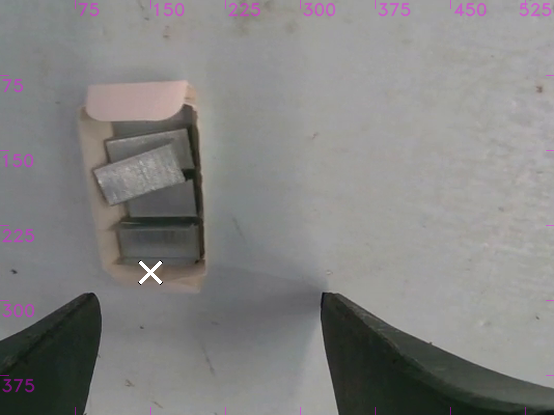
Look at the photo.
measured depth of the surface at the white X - 0.148 meters.
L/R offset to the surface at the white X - 0.020 meters to the left.
